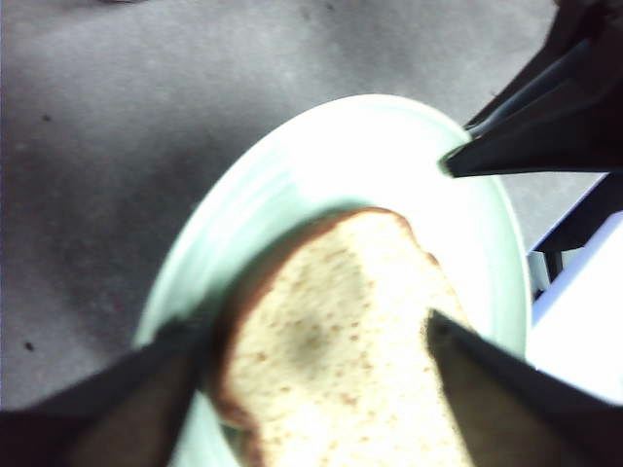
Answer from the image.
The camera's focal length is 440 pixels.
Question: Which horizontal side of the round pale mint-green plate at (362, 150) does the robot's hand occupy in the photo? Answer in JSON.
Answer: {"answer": "left"}

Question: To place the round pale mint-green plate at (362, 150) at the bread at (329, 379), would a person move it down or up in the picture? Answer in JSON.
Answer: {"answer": "down"}

